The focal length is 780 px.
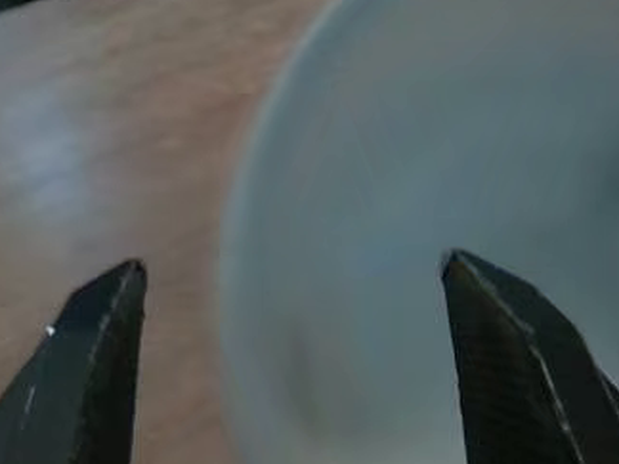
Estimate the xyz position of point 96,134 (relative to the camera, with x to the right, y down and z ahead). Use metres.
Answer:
(-0.100, -0.046, 0.359)

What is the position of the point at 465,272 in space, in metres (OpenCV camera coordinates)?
(0.020, 0.005, 0.104)

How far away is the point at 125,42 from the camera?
0.439 metres

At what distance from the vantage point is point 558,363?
3.26 inches

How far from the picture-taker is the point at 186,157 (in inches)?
13.20

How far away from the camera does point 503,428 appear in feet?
0.296

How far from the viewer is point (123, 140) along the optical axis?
35.2 centimetres

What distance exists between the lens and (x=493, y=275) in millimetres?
100

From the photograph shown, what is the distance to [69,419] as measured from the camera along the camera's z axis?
0.073m

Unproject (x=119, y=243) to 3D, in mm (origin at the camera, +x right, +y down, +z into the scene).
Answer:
(-71, 4, 292)

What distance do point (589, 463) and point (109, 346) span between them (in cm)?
4.8

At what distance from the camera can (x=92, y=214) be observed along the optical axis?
0.308 metres

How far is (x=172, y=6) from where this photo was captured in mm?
479
